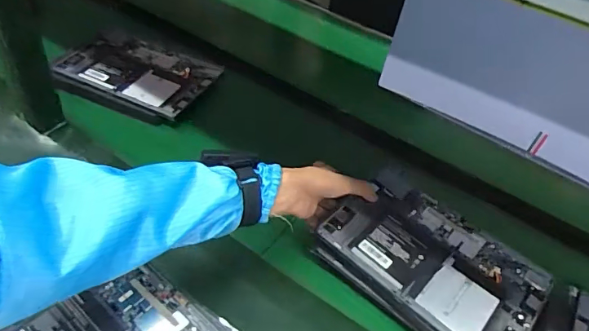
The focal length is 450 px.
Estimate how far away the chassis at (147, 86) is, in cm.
84.3
